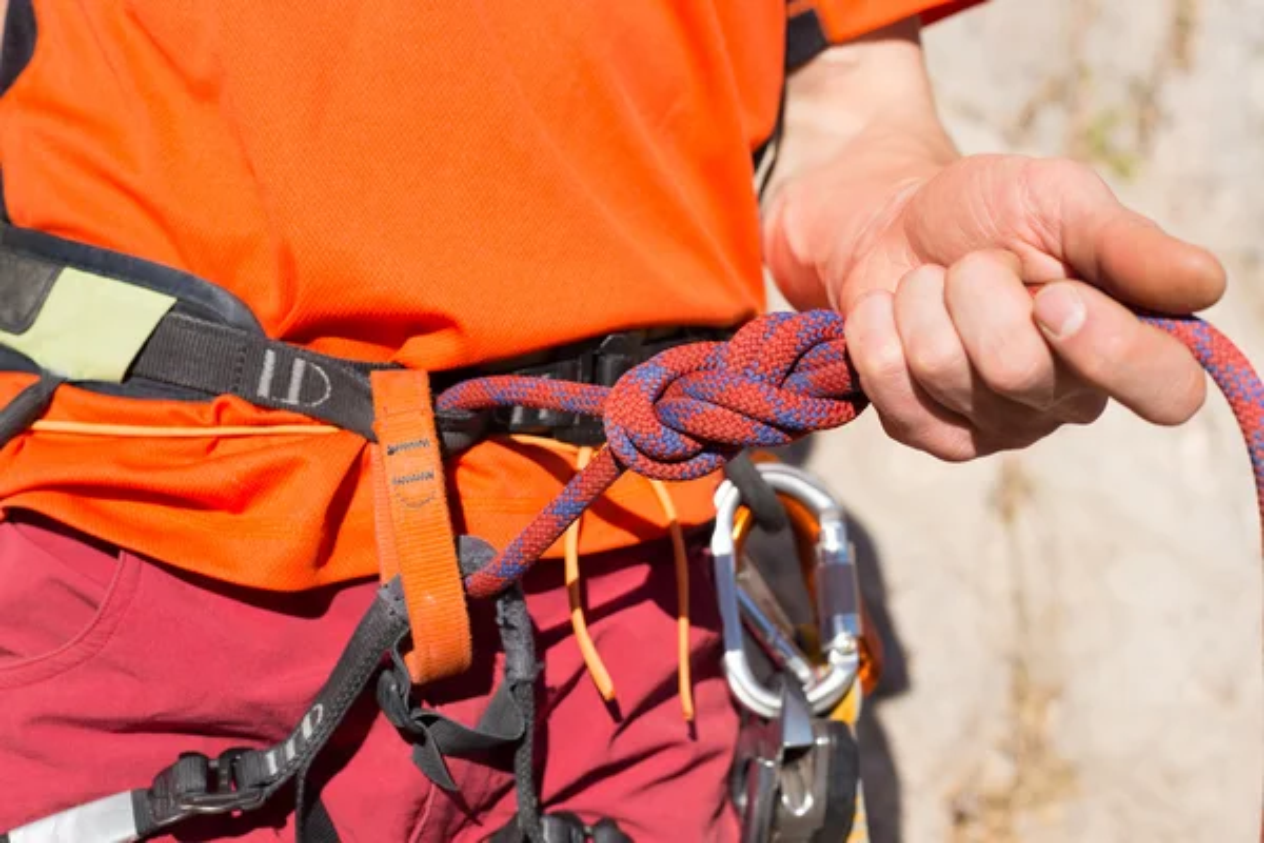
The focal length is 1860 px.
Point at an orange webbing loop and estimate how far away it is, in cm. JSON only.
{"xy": [418, 523], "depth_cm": 60.7}
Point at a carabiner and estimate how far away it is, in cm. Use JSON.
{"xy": [826, 591], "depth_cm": 73.0}
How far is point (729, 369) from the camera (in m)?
0.546
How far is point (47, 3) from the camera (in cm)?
63.3
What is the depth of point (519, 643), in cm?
63.2
